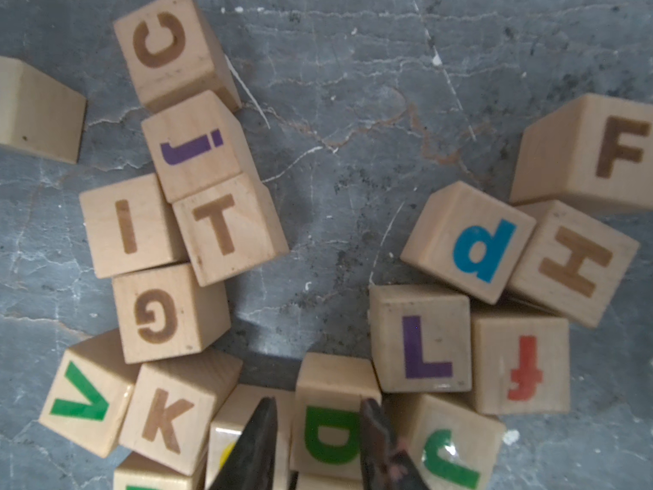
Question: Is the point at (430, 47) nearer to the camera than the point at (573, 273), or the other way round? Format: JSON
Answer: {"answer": "point at (573, 273)"}

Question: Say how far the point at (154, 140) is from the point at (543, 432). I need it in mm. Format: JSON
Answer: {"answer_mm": 190}

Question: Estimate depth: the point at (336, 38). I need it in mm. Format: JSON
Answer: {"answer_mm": 124}

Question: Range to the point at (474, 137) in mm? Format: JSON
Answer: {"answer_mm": 123}

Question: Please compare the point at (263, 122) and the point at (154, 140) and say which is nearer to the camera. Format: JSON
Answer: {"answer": "point at (154, 140)"}

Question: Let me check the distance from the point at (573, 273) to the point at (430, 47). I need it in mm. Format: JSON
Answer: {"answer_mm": 98}

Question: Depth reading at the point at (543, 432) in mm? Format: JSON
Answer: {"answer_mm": 124}

